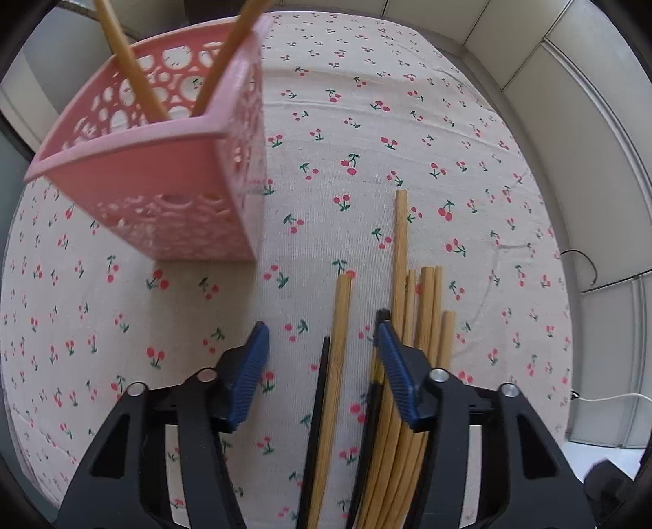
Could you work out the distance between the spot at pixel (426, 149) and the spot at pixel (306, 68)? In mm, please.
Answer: 133 mm
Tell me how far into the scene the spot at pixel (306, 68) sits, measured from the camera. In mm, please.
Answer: 178 mm
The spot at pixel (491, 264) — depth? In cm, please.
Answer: 15.8 cm
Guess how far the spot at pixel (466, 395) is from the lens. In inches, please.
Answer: 2.6 in
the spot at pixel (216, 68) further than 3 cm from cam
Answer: yes
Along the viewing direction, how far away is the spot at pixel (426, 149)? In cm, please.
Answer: 17.7 cm
